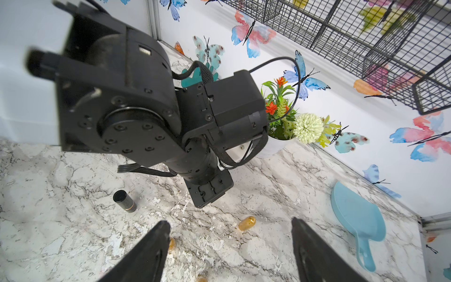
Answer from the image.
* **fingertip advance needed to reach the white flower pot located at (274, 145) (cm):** 27.8
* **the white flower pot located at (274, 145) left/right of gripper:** right
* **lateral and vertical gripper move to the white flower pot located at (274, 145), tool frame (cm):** 11.5 right, 9.5 down
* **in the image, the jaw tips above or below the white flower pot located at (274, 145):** below
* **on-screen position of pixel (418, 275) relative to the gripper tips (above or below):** below
